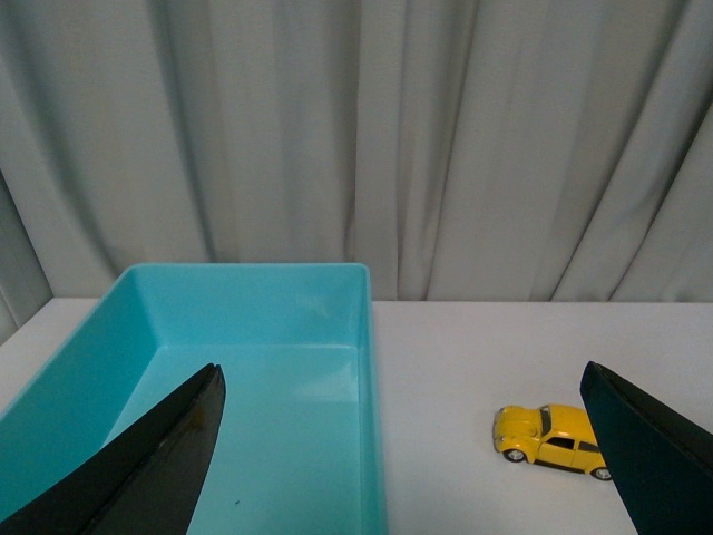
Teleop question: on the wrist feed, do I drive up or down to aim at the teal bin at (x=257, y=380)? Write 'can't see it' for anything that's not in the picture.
down
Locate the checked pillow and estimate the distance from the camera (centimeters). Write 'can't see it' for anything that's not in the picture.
can't see it
